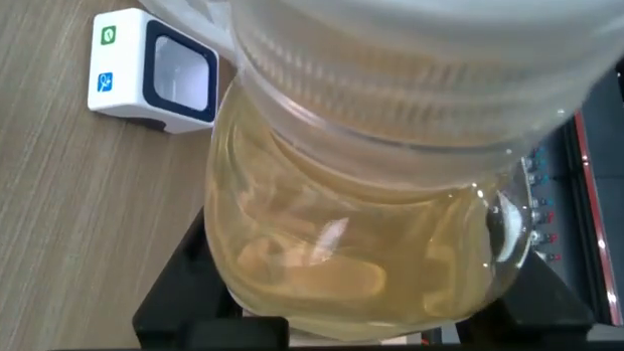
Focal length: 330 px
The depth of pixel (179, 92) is 33.9 centimetres.
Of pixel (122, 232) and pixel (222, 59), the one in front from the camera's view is pixel (122, 232).
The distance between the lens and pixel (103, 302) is 31.3 centimetres.
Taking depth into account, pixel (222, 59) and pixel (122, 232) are 28.2 centimetres apart.
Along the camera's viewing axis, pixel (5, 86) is 24.6 centimetres out.
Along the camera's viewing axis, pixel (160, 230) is 38.1 centimetres out.
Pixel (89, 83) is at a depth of 30.2 centimetres.
